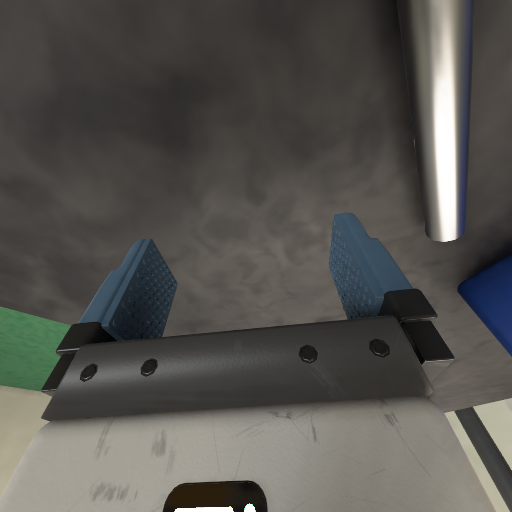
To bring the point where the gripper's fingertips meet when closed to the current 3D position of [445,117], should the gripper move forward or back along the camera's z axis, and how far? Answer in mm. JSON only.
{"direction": "back", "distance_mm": 30}

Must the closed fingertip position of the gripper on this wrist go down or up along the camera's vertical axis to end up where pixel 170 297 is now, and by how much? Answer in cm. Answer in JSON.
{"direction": "down", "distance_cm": 2.6}

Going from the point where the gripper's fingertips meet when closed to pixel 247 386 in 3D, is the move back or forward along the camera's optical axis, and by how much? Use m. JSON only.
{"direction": "back", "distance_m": 0.075}

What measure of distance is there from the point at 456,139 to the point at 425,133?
14 millimetres

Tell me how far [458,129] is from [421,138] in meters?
0.014

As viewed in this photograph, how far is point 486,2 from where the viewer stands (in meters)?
0.094

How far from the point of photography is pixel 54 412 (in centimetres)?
5.8

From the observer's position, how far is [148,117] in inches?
4.71

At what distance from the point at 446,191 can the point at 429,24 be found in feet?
0.258

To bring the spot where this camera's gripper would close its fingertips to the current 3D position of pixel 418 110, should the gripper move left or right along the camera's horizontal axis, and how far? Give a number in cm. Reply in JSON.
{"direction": "right", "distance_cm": 8.0}

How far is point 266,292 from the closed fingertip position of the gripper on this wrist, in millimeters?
98

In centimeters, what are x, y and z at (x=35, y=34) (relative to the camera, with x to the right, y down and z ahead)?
(-9.4, -9.5, 9.8)

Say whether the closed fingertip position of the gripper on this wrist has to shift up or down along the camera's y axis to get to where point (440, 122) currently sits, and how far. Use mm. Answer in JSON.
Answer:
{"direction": "up", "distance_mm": 58}

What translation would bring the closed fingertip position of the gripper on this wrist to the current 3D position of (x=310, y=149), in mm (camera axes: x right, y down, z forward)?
(37, -60, 1)

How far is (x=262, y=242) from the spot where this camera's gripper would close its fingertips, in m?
0.049

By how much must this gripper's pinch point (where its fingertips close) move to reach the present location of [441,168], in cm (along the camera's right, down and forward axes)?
(10.1, -4.3, -1.3)

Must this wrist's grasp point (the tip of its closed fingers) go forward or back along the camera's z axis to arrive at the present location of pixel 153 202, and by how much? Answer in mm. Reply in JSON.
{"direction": "forward", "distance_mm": 22}

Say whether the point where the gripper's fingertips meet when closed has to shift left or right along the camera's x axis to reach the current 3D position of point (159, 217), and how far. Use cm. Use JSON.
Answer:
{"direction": "left", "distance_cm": 6.2}

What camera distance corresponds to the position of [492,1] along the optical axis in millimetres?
94

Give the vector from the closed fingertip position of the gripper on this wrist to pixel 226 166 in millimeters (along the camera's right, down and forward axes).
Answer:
(-12, -52, 7)
